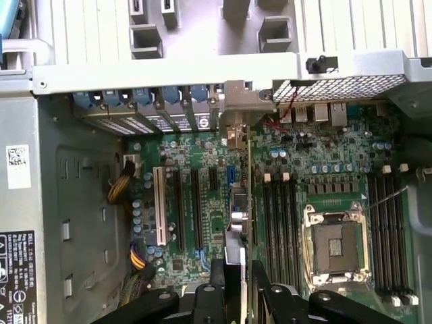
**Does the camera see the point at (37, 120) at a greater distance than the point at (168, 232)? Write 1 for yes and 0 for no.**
0

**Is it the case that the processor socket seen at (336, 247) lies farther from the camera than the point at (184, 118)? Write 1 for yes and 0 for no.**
1

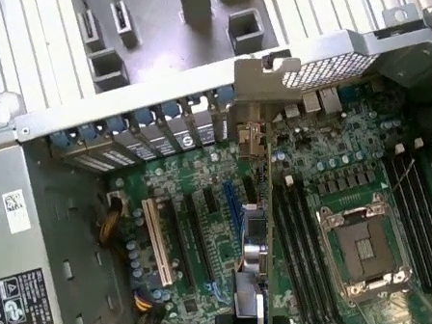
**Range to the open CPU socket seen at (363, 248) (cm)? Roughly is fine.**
37 cm.

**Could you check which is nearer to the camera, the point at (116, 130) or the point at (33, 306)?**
The point at (33, 306).

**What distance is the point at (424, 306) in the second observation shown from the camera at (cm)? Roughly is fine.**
36 cm.

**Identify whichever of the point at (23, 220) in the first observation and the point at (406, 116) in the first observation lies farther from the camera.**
The point at (406, 116) in the first observation.

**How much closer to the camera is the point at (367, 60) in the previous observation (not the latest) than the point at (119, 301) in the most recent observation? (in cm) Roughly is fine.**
18 cm.

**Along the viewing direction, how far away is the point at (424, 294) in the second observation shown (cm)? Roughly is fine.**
36 cm.

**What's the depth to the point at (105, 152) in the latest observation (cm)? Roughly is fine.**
31 cm.

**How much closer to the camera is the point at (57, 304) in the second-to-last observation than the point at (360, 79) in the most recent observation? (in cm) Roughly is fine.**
21 cm.

